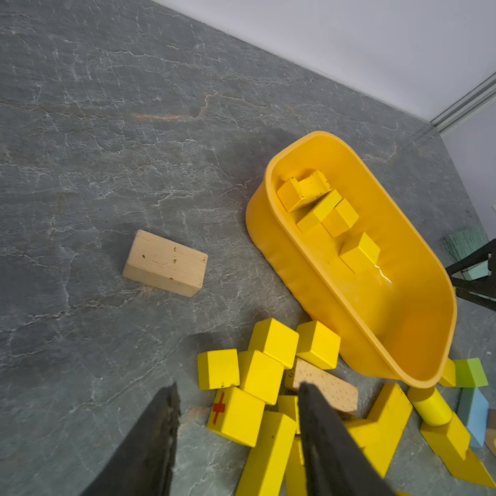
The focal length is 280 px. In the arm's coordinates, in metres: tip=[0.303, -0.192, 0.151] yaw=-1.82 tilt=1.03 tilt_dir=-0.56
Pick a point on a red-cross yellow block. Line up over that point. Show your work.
Red-cross yellow block: pixel (219, 373)
Going straight down, the gripper lands at: (147, 401)
Error right in the image ≈ 0.045 m
Error up in the image ≈ 0.018 m
Image right, in the arm's axes = (cos(yaw), sin(yaw)) = (cos(-1.82), sin(-1.82)) = (-0.247, -0.969)
Image up, in the arm's axes = (-sin(yaw), cos(yaw)) = (0.969, -0.247)
Move = error right × image right + error up × image up = 0.045 × (-0.247, -0.969) + 0.018 × (0.969, -0.247) = (0.006, -0.048) m
Target = tip + move = (0.303, -0.192) + (0.006, -0.048) = (0.309, -0.240) m
Length of the move = √(0.006² + (-0.048)²) = 0.048 m
Lined up before moving (within 0.02 m)? 0.048 ≥ 0.02, so no
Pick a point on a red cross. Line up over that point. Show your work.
Red cross: pixel (219, 407)
Going straight down, the gripper lands at: (147, 401)
Error right in the image ≈ 0.050 m
Error up in the image ≈ -0.004 m
Image right, in the arm's axes = (cos(yaw), sin(yaw)) = (cos(-1.82), sin(-1.82)) = (-0.247, -0.969)
Image up, in the arm's axes = (-sin(yaw), cos(yaw)) = (0.969, -0.247)
Move = error right × image right + error up × image up = 0.050 × (-0.247, -0.969) + (-0.004) × (0.969, -0.247) = (-0.016, -0.047) m
Target = tip + move = (0.303, -0.192) + (-0.016, -0.047) = (0.287, -0.239) m
Length of the move = √((-0.016)² + (-0.047)²) = 0.050 m
Lined up before moving (within 0.02 m)? 0.050 ≥ 0.02, so no
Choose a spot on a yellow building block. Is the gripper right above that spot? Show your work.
Yellow building block: pixel (318, 339)
Going straight down, the gripper lands at: (147, 401)
Error right in the image ≈ 0.139 m
Error up in the image ≈ 0.046 m
Image right, in the arm's axes = (cos(yaw), sin(yaw)) = (cos(-1.82), sin(-1.82)) = (-0.247, -0.969)
Image up, in the arm's axes = (-sin(yaw), cos(yaw)) = (0.969, -0.247)
Move = error right × image right + error up × image up = 0.139 × (-0.247, -0.969) + 0.046 × (0.969, -0.247) = (0.010, -0.146) m
Target = tip + move = (0.303, -0.192) + (0.010, -0.146) = (0.313, -0.338) m
Length of the move = √(0.010² + (-0.146)²) = 0.146 m
Lined up (within 0.02 m)? 0.146 ≥ 0.02, so no
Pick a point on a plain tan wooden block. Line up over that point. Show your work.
Plain tan wooden block: pixel (164, 264)
Going straight down, the gripper lands at: (147, 401)
Error right in the image ≈ -0.006 m (measured in the arm's xy plane; from this camera angle, the point appears right of the landing spot)
Error up in the image ≈ 0.087 m
Image right, in the arm's axes = (cos(yaw), sin(yaw)) = (cos(-1.82), sin(-1.82)) = (-0.247, -0.969)
Image up, in the arm's axes = (-sin(yaw), cos(yaw)) = (0.969, -0.247)
Move = error right × image right + error up × image up = -0.006 × (-0.247, -0.969) + 0.087 × (0.969, -0.247) = (0.086, -0.016) m
Target = tip + move = (0.303, -0.192) + (0.086, -0.016) = (0.389, -0.208) m
Length of the move = √(0.086² + (-0.016)²) = 0.087 m
Lined up before moving (within 0.02 m)? 0.087 ≥ 0.02, so no
